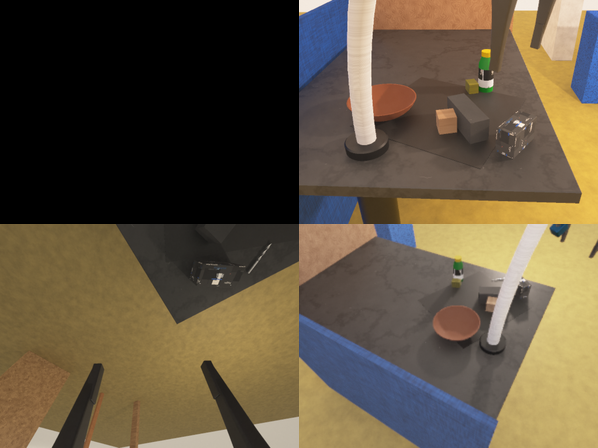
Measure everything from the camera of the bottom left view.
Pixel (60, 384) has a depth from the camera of 152.0 cm.
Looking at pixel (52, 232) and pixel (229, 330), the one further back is pixel (229, 330).
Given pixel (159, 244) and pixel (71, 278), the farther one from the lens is pixel (71, 278).
